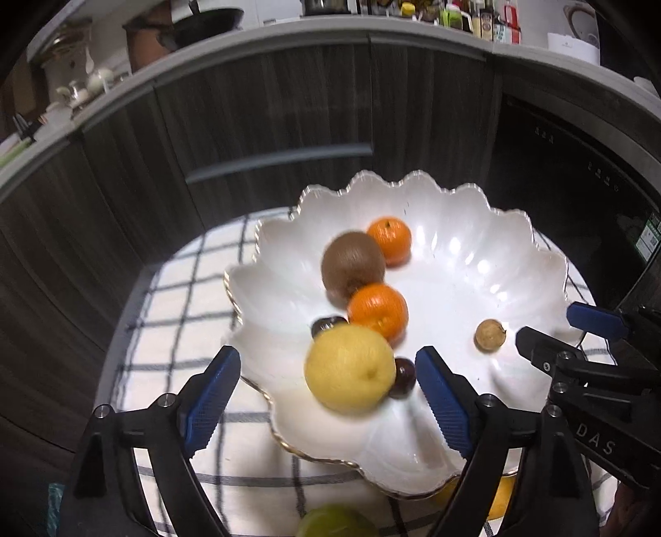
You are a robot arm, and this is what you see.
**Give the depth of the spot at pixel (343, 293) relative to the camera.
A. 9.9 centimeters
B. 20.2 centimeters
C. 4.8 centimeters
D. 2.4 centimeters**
B.

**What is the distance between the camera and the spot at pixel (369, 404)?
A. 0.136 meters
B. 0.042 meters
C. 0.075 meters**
A.

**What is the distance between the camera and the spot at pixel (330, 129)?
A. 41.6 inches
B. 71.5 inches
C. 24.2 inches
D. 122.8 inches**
C.

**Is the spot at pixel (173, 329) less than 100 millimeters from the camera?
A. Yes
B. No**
B.

